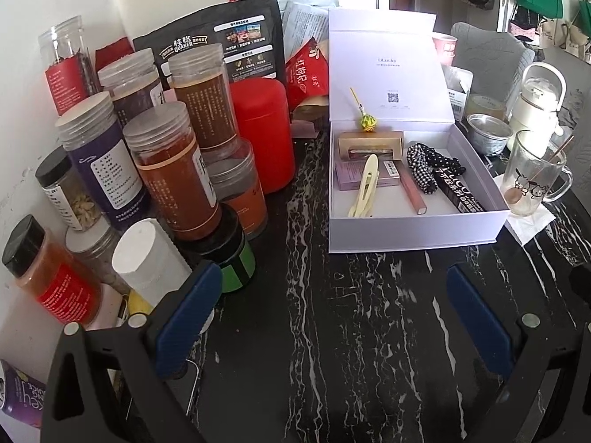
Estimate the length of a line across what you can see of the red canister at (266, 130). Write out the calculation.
Physical span ≈ 16.2 cm
Edge pixels: (255, 77), (279, 189)
Span in the image = √((279 - 255)² + (189 - 77)²) = 115 px
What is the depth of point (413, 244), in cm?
30.5
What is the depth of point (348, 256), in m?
0.310
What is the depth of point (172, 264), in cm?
19.1
